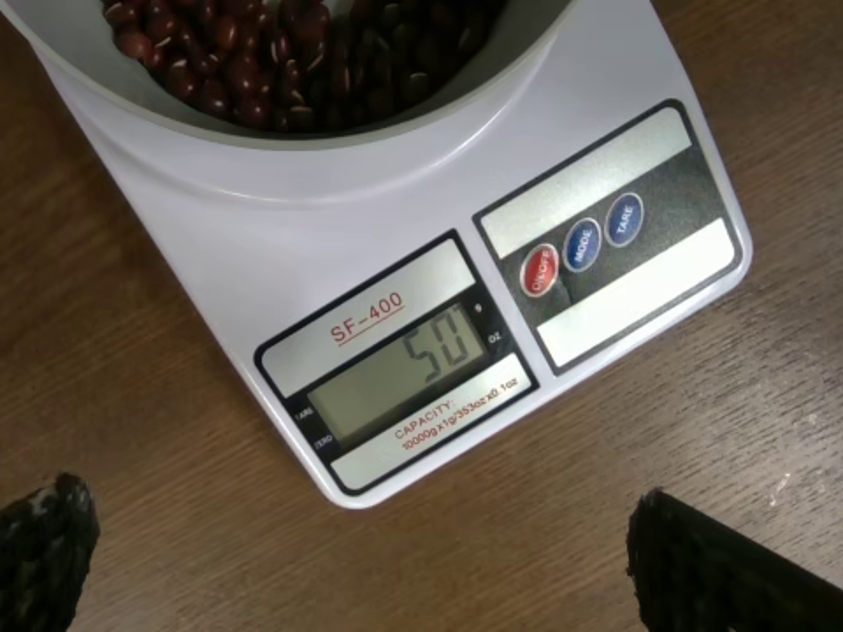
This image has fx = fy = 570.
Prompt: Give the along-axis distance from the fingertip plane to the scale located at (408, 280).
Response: about 0.080 m

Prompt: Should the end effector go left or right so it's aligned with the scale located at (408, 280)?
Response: right

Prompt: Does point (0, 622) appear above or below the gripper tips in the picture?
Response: below

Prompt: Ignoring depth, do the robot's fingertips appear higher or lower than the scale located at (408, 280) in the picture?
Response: lower

